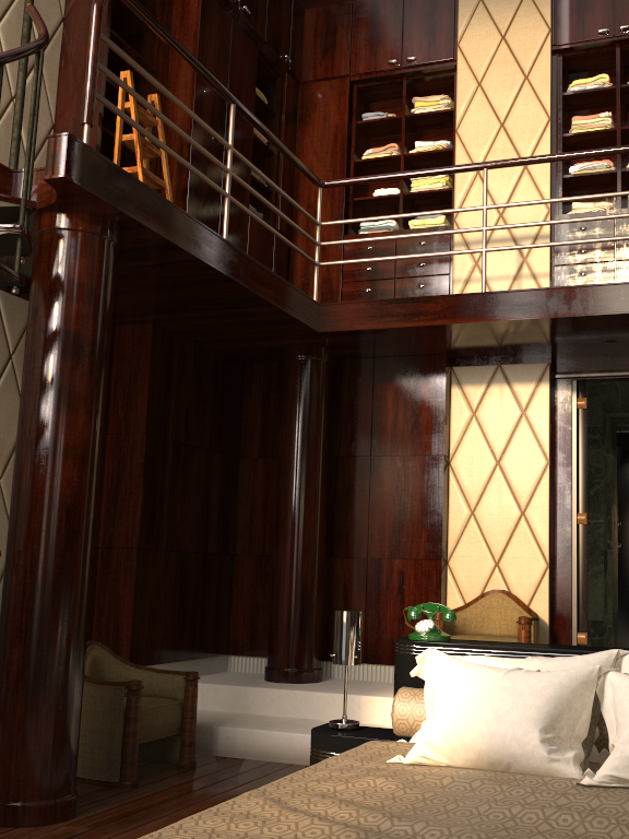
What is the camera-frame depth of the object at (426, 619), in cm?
350.4
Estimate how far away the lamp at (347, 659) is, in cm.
332.2
